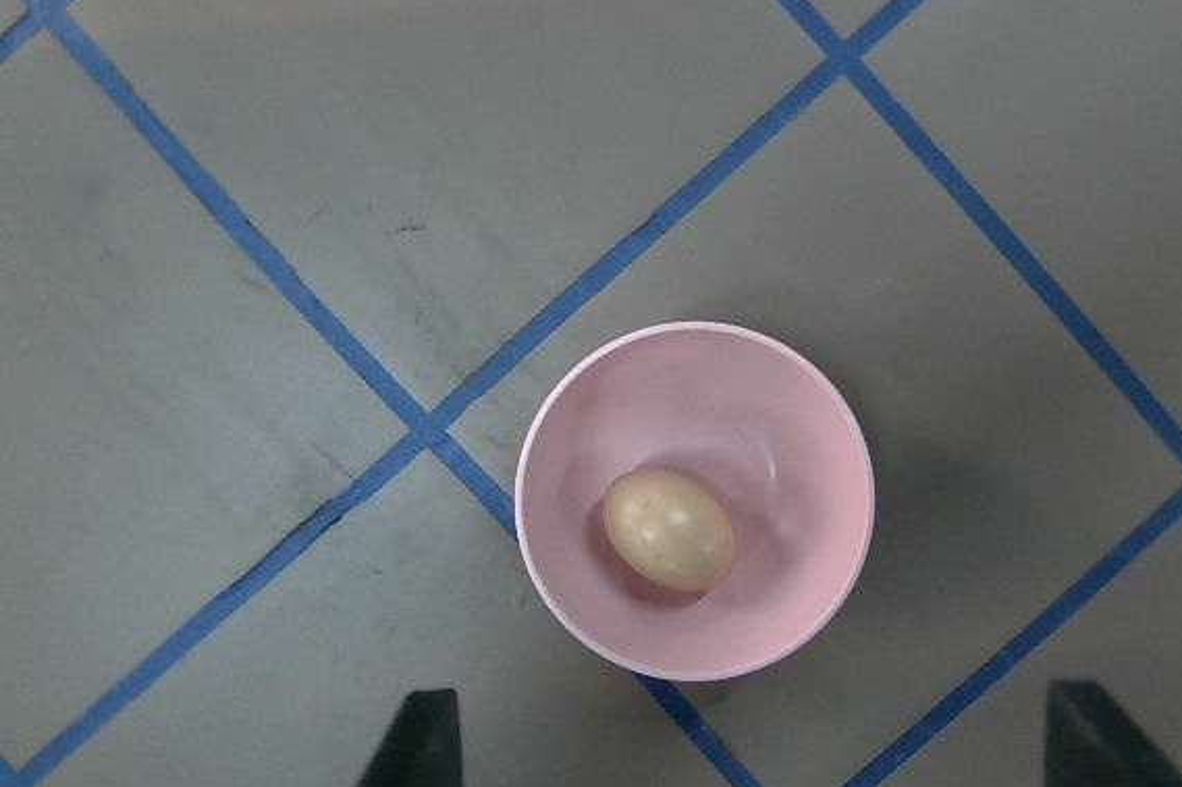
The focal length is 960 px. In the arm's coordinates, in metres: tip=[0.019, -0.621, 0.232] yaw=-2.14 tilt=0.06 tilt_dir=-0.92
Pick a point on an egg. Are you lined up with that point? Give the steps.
Egg: pixel (667, 526)
Going straight down, the gripper lands at: (692, 484)
Offset right in the picture ~ -0.010 m
Offset up in the picture ~ -0.015 m
Picture right, in the arm's axes = (cos(yaw), sin(yaw)) = (cos(-2.14), sin(-2.14)) = (-0.539, -0.842)
Picture up, in the arm's axes = (-sin(yaw), cos(yaw)) = (0.842, -0.539)
Move = offset right * picture right + offset up * picture up = -0.010 * (-0.539, -0.842) + (-0.015) * (0.842, -0.539) = (-0.007, 0.017) m
Goal = tip + move = (0.019, -0.621) + (-0.007, 0.017) = (0.012, -0.604) m
Length of the move = sqrt((-0.007)**2 + 0.017**2) = 0.018 m
Lined up (within 0.02 m)? 0.018 < 0.02, so yes
